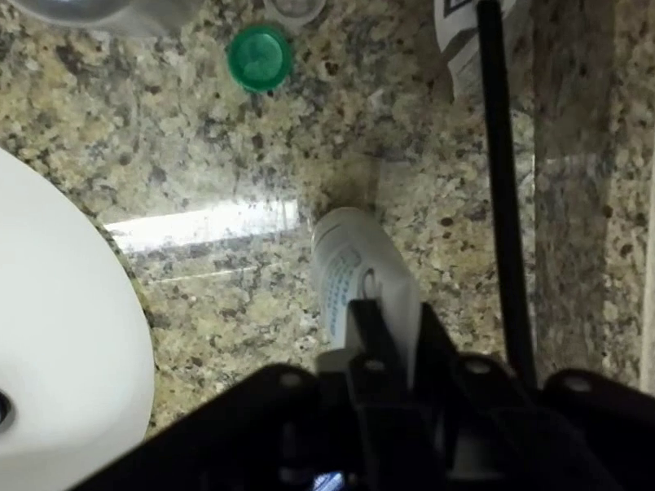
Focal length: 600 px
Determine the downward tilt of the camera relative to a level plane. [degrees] 72 degrees
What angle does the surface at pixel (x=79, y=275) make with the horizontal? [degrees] 2 degrees
